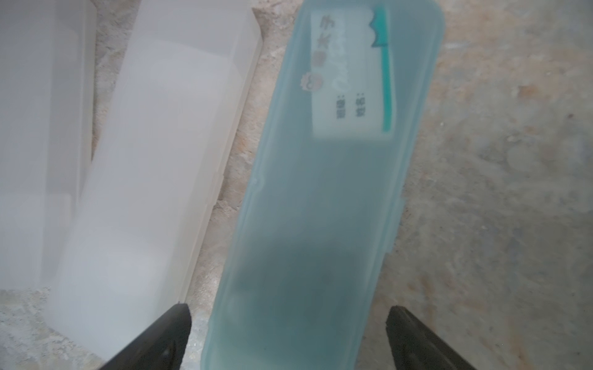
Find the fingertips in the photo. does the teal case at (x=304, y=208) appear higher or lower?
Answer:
higher
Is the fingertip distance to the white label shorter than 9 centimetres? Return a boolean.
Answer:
false
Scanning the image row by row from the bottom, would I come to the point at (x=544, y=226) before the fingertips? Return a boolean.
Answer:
false
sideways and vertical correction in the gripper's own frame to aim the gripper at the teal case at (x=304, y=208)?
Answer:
0.8 centimetres right and 3.1 centimetres up
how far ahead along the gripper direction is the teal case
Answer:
3.3 centimetres
